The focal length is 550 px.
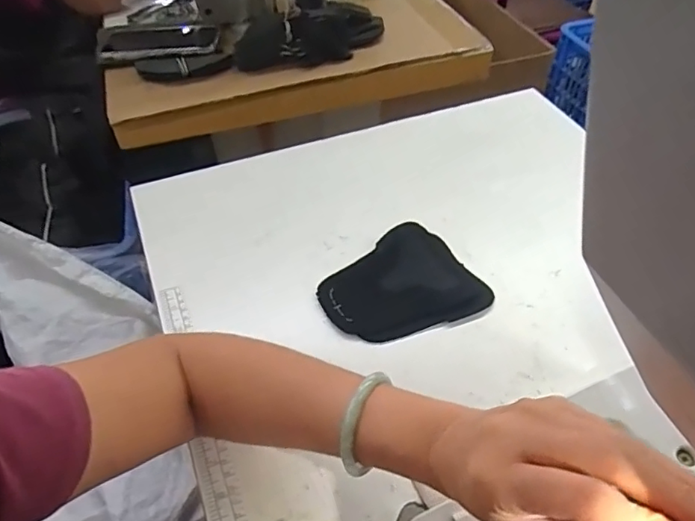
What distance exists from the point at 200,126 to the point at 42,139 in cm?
35.4

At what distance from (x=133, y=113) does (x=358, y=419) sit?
0.55 meters

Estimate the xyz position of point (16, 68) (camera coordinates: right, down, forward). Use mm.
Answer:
(-619, -359, 1022)

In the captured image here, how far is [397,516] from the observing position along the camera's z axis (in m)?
0.38

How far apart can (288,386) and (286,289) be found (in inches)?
6.82

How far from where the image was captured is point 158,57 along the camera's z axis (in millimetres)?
760

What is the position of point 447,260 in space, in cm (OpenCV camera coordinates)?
(9.6, 0.0, 52.7)

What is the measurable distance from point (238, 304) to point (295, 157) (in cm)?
21.5

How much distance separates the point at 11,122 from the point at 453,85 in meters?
0.74

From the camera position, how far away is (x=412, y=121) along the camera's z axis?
681 mm

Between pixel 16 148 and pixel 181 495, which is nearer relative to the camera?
pixel 181 495

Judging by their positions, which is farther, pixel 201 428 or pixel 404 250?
pixel 404 250

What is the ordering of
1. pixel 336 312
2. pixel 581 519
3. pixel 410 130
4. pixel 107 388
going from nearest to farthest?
pixel 581 519
pixel 107 388
pixel 336 312
pixel 410 130

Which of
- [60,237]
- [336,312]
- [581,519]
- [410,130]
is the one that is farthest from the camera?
[60,237]

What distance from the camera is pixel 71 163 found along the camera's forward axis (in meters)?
0.90

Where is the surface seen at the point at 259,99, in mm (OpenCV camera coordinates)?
(-117, -215, 729)

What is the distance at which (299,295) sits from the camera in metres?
0.51

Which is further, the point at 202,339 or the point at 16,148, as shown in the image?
the point at 16,148

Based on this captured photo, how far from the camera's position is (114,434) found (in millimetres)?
331

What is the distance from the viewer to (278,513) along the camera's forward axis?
1.255ft

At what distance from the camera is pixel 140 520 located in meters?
0.51

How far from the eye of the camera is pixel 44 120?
3.032 feet

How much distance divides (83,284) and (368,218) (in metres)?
0.37
